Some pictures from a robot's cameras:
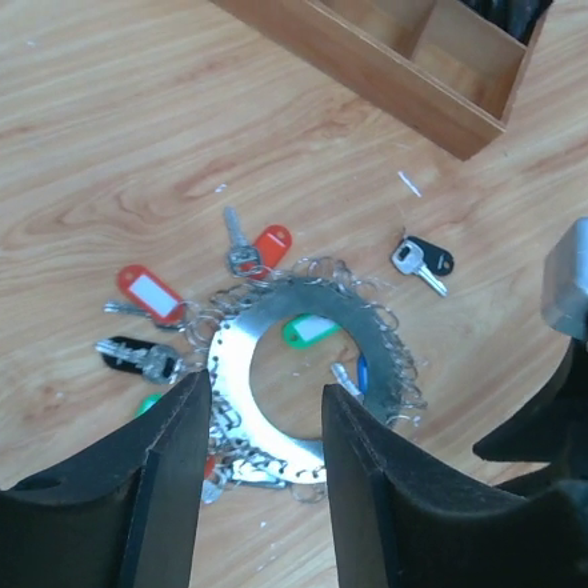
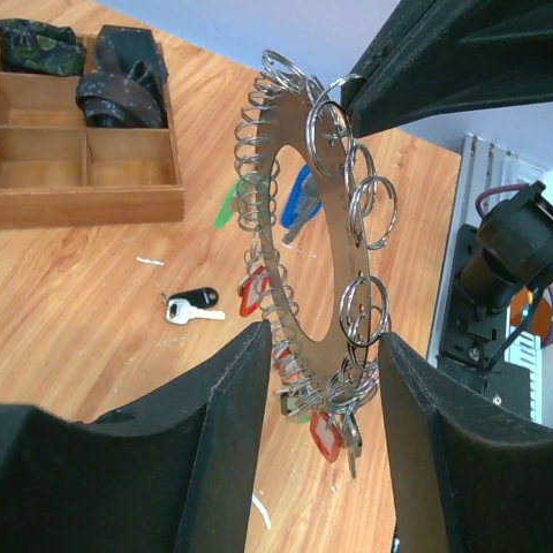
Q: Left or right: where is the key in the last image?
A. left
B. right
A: A. left
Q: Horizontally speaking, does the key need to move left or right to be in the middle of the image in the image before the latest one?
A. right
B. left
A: B. left
